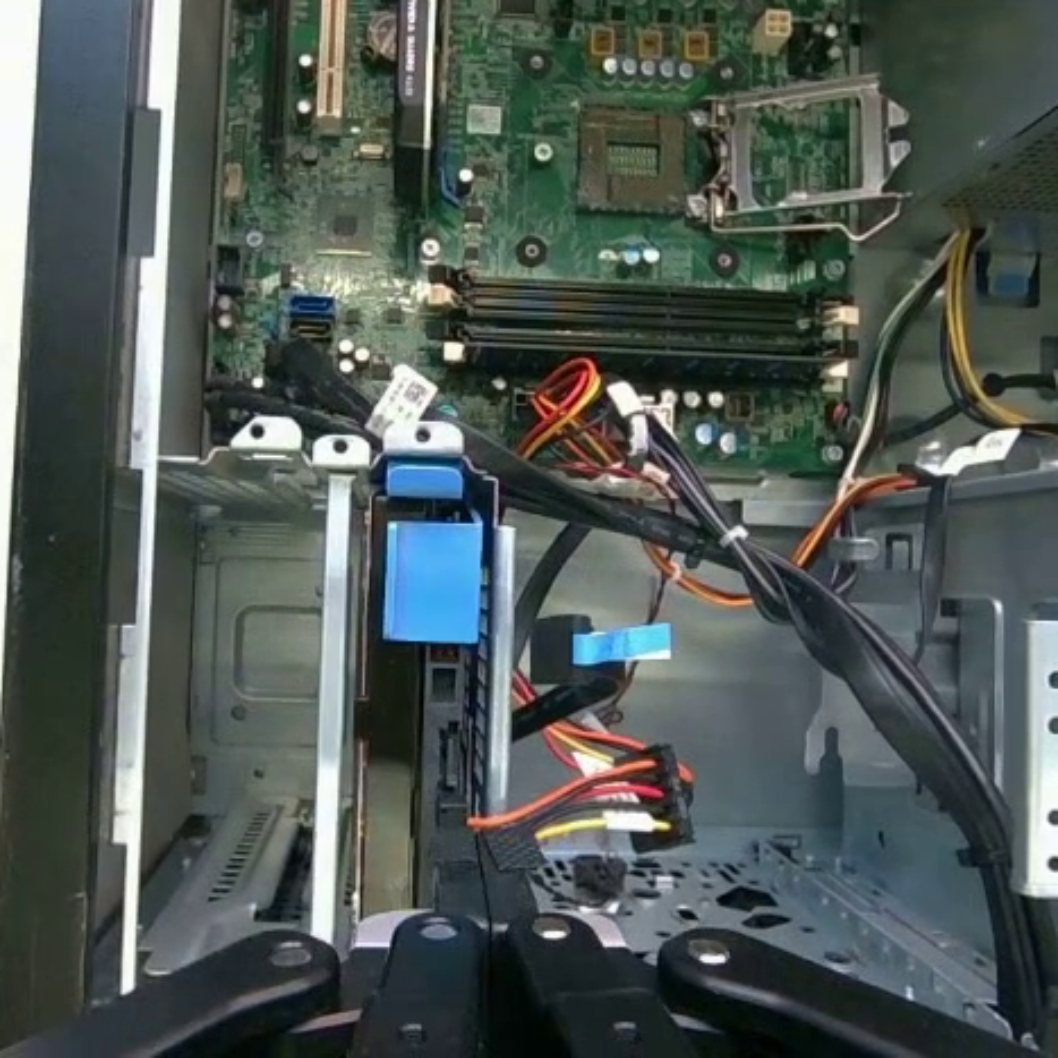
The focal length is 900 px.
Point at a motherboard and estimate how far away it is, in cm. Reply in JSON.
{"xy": [655, 200], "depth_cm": 34.5}
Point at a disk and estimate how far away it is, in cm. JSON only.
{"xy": [451, 751], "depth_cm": 20.0}
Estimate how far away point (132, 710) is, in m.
0.183
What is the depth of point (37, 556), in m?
0.177
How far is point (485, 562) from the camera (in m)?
0.207
